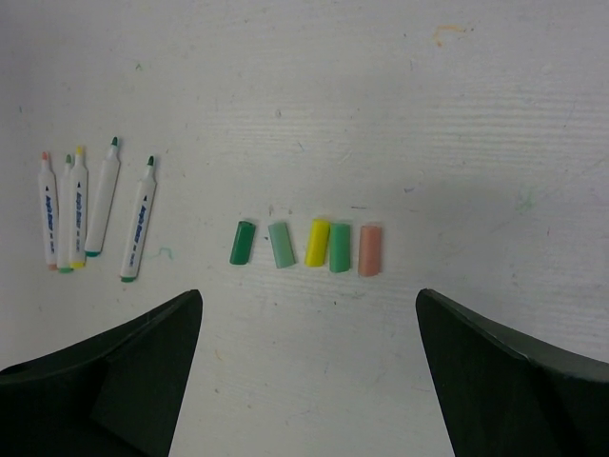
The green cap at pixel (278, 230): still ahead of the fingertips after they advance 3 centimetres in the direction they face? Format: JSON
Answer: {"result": true}
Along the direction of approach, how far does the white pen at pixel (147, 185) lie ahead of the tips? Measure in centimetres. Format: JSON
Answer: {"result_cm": 13.7}
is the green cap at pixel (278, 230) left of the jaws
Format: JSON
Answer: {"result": true}
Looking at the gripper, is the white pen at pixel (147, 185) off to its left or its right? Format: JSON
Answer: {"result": "left"}
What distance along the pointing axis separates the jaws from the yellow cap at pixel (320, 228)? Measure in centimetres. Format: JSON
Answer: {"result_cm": 7.4}
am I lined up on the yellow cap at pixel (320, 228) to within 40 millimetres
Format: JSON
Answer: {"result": false}
